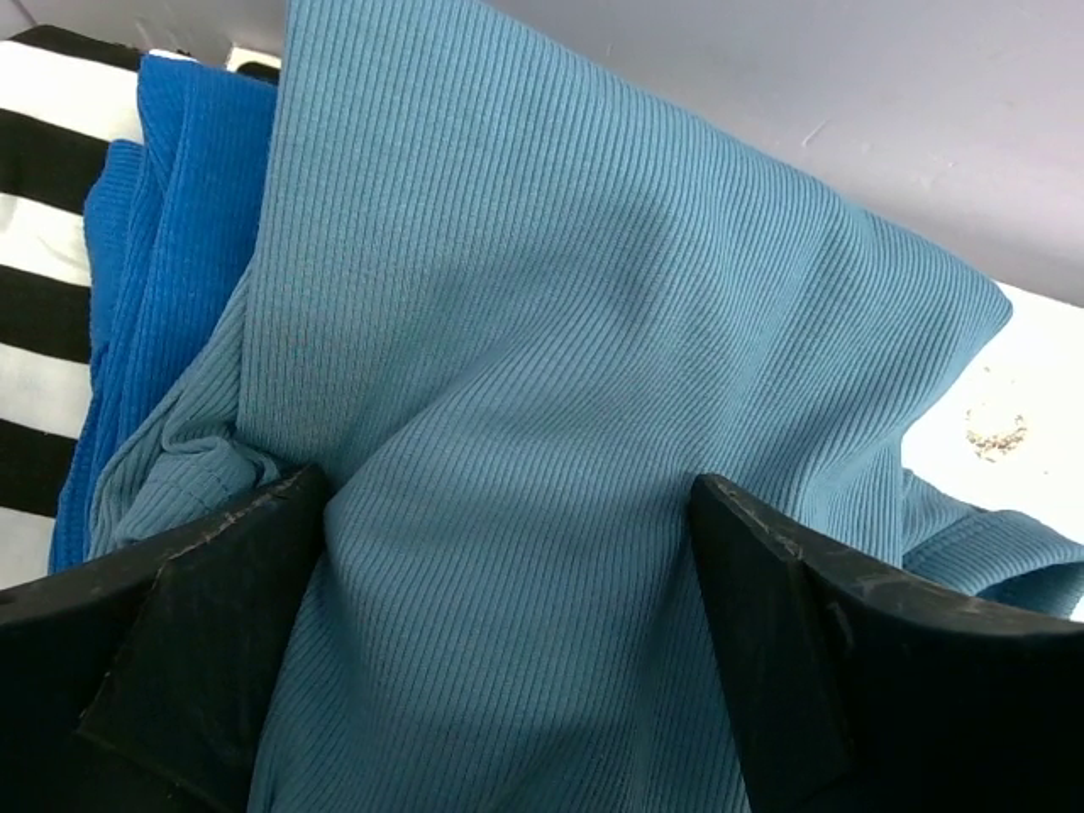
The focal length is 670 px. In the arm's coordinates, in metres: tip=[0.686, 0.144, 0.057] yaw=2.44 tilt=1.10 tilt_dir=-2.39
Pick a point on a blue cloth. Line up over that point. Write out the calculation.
Blue cloth: pixel (175, 202)
Where the gripper would land: (505, 487)
Gap right in the picture ≈ -0.066 m
Gap up in the picture ≈ 0.048 m
Picture right, in the arm's axes = (cos(yaw), sin(yaw)) = (cos(2.44), sin(2.44)) = (-0.764, 0.645)
Picture up, in the arm's axes = (-sin(yaw), cos(yaw)) = (-0.645, -0.764)
Move = gap right · picture right + gap up · picture up = -0.066 · (-0.764, 0.645) + 0.048 · (-0.645, -0.764) = (0.019, -0.079) m
New position = tip + move = (0.686, 0.144) + (0.019, -0.079) = (0.705, 0.065) m
Length of the move = √(0.019² + (-0.079)²) = 0.081 m
Lined up already (within 0.02 m)? 0.081 ≥ 0.02, so no
